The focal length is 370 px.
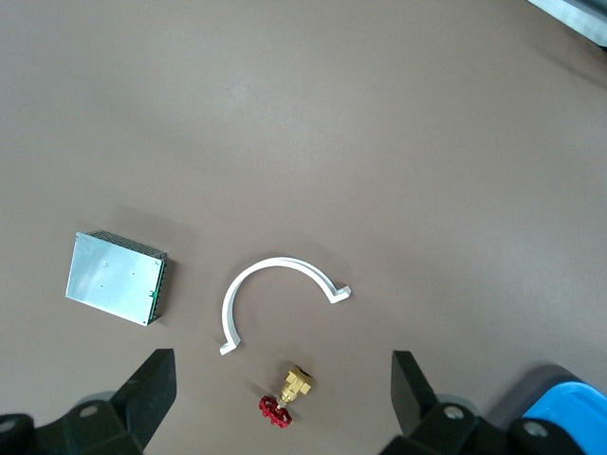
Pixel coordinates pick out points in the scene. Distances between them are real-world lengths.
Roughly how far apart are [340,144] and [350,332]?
25.3 centimetres

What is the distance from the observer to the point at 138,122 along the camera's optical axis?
51.0 centimetres

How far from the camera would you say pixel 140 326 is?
549mm

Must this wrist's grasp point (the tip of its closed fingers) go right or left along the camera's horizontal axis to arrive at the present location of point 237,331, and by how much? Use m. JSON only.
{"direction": "left", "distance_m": 0.089}

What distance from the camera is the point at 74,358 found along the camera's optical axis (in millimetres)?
572

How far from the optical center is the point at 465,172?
1.505 feet

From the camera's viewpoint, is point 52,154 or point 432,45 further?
point 52,154

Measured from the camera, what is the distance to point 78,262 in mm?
508

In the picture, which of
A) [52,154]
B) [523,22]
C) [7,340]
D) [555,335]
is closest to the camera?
[523,22]

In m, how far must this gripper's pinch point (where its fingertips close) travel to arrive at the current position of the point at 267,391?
0.41

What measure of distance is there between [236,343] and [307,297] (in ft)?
0.39

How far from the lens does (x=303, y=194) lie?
0.49 metres

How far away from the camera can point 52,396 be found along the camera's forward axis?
23.09 inches

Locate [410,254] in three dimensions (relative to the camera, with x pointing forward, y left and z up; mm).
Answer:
(480, -135, -30)

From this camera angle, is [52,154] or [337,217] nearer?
[337,217]

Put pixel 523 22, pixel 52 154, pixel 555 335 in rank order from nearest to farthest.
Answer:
pixel 523 22, pixel 555 335, pixel 52 154

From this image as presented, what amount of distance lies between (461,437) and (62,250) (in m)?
0.62

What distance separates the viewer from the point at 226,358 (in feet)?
1.76

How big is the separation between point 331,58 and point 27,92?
440mm

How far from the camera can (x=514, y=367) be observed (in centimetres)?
47.9

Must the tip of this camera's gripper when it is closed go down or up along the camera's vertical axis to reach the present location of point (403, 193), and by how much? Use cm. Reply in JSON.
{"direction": "up", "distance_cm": 11.1}

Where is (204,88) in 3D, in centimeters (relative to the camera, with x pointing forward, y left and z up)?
(49.2, 13.7, 19.2)

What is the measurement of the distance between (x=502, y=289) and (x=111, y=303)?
1.724 ft

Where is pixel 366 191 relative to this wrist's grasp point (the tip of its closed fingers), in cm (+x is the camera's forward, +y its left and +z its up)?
(31.4, -8.8, 11.5)

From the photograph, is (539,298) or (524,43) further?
(539,298)

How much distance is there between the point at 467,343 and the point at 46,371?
63.9 cm

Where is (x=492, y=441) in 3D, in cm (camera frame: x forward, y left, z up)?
(9.9, -5.1, -5.7)
